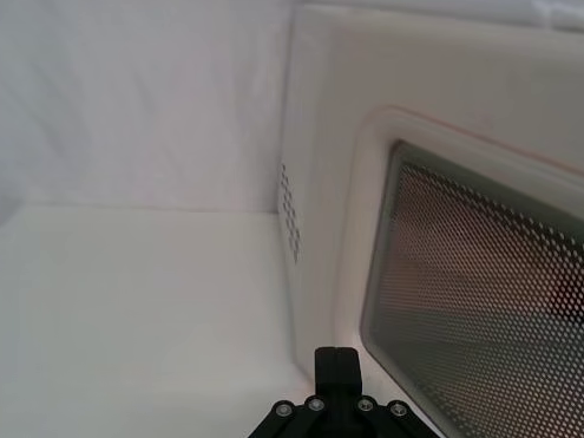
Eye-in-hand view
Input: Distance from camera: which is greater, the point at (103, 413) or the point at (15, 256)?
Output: the point at (15, 256)
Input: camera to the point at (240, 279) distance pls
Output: 457mm
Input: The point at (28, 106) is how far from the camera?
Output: 516mm
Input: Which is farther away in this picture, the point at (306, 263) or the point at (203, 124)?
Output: the point at (203, 124)
